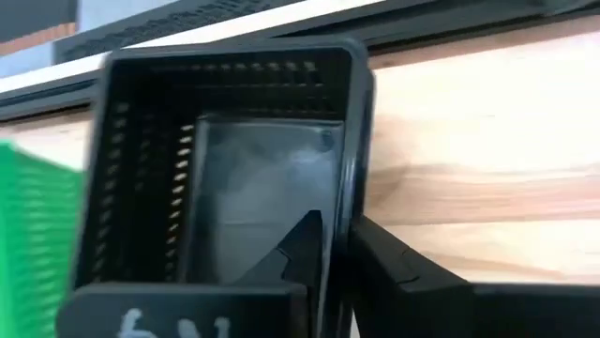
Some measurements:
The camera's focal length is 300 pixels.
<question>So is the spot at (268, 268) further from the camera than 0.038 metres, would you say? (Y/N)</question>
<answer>Y.</answer>
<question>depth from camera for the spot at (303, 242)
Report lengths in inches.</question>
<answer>It's about 3.0 inches away.</answer>
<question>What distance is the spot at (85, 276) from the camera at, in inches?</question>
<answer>The depth is 4.6 inches.</answer>
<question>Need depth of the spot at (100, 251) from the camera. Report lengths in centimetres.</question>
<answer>The spot at (100, 251) sits about 12.1 centimetres away.</answer>
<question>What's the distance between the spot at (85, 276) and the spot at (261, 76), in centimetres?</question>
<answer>It's about 10.3 centimetres.</answer>
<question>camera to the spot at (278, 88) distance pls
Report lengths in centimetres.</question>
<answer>The spot at (278, 88) sits about 12.6 centimetres away.</answer>
